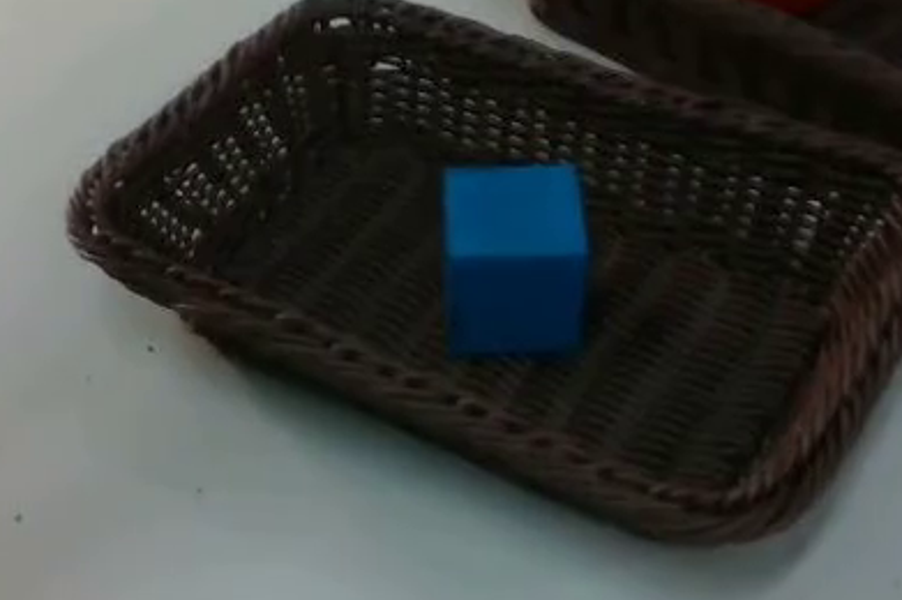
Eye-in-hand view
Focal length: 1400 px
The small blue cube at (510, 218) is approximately 5 centimetres in width.
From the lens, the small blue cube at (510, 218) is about 50 centimetres away.
